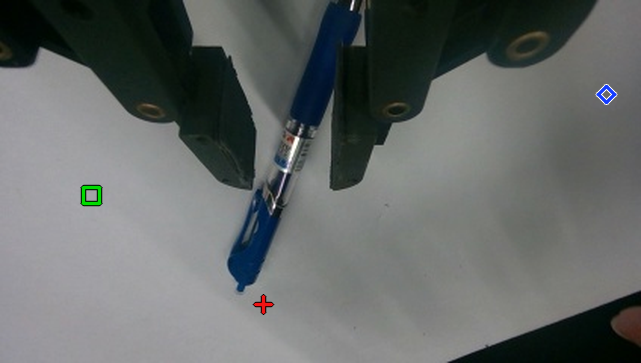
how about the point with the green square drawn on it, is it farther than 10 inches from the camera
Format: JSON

{"result": false}

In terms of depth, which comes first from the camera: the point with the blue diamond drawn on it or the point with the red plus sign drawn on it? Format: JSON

{"result": "point with the blue diamond drawn on it"}

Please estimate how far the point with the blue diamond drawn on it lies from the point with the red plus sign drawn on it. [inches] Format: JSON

{"result_in": 7.3}

